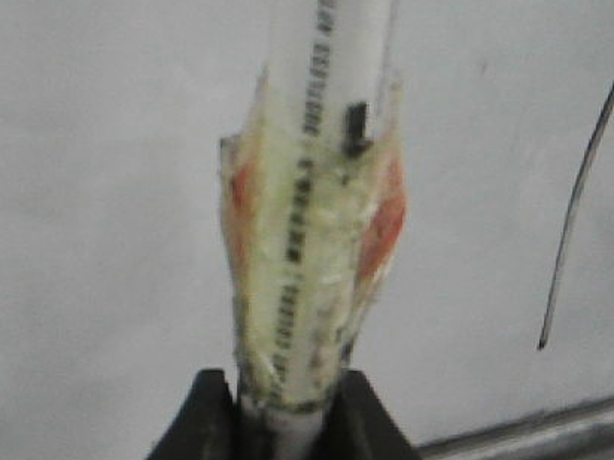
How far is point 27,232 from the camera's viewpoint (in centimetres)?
13.8

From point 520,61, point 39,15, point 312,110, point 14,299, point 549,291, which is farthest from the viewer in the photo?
point 549,291

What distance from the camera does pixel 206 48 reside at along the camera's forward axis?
0.139 metres

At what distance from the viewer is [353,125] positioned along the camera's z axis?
73 millimetres

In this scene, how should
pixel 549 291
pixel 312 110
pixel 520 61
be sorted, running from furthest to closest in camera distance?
pixel 549 291 → pixel 520 61 → pixel 312 110

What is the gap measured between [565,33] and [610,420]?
0.556 ft

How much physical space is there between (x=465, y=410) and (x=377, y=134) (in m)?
0.182

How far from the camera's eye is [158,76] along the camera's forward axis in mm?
137

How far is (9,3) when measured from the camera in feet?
0.393

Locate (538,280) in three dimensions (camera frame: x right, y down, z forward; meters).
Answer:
(0.070, 0.015, 0.225)

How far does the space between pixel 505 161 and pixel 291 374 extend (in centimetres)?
12.1

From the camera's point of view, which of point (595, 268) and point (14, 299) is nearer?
point (14, 299)

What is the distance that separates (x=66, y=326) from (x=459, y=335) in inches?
4.58

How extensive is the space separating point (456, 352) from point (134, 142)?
4.89 inches

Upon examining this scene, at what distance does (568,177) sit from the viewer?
20.9cm

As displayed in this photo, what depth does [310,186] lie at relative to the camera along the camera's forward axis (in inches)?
3.03

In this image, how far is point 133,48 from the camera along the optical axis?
5.21 inches

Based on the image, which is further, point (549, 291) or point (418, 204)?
point (549, 291)

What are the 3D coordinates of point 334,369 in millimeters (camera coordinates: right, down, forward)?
(3, 18, 94)

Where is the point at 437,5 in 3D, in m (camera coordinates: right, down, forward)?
(0.028, -0.049, 0.160)

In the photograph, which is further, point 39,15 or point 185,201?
point 185,201

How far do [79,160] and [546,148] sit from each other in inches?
4.84

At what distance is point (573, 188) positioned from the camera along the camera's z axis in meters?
0.212
